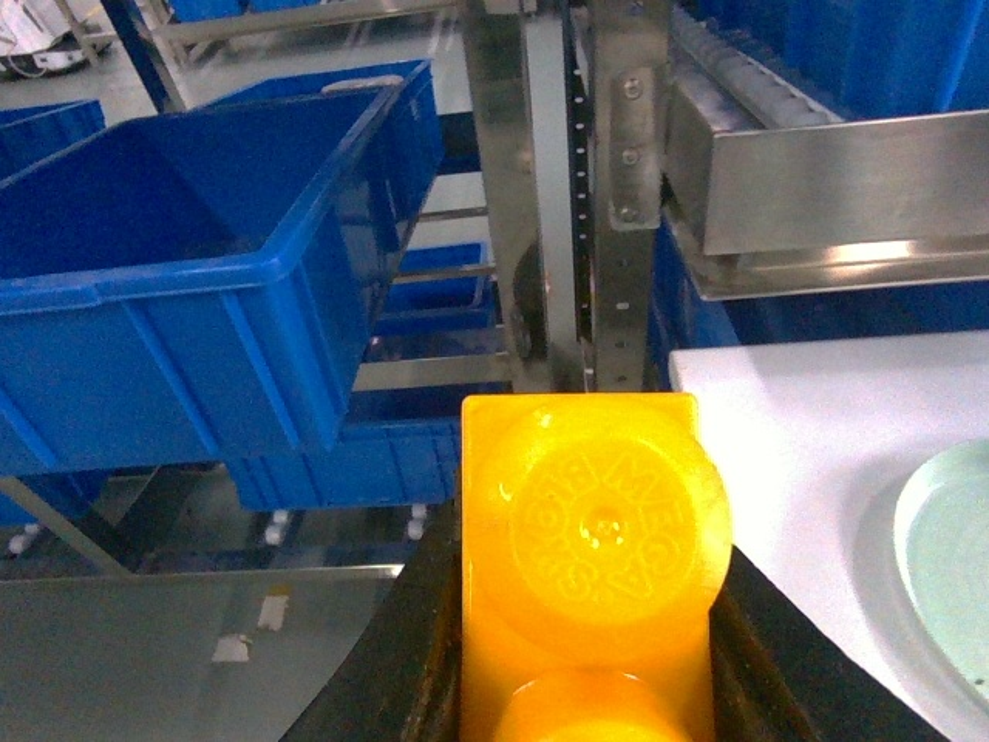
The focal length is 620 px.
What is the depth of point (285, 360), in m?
0.42
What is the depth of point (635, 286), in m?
0.56
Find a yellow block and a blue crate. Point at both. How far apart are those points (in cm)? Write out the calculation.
Yellow block: at (598, 521), depth ≈ 7.2 cm
Blue crate: at (187, 316), depth ≈ 39.2 cm
Gap in the image plane ≈ 22.2 cm
Depth gap = 39.2 − 7.2 = 32.0 cm
Distance = √(gap in the image plane² + depth gap²) = √(22.2² + 32.0²) = 38.9 cm
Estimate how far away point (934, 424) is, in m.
0.39
